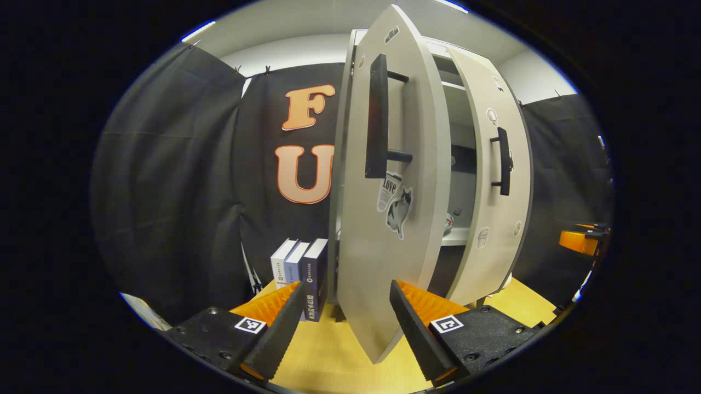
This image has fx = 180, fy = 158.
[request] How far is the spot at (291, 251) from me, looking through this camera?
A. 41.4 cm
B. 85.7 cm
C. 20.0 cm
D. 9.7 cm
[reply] A
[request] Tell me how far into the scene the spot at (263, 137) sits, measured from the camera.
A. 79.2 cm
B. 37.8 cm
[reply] A
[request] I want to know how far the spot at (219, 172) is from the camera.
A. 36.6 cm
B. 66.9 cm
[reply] B
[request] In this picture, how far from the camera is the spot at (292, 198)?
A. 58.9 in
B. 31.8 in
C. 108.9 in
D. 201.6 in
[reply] B
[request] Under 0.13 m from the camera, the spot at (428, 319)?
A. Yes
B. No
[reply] A
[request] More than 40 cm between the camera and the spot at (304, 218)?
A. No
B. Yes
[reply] B
